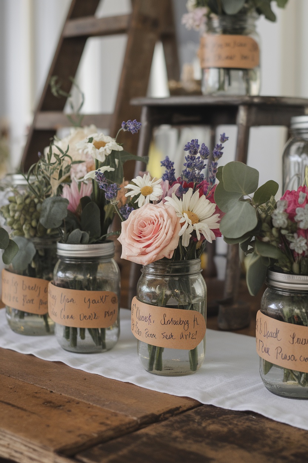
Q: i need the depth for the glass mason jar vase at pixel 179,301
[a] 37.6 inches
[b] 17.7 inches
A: a
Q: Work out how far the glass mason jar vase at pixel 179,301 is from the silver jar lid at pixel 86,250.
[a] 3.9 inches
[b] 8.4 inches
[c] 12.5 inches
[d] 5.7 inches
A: d
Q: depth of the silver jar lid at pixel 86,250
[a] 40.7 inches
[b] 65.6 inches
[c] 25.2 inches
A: a
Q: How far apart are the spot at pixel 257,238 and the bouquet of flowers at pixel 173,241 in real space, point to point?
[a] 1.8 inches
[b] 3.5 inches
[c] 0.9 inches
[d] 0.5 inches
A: b
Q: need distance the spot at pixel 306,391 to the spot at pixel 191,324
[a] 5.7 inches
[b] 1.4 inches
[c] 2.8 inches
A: a
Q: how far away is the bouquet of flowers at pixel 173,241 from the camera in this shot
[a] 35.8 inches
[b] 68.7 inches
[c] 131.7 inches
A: a
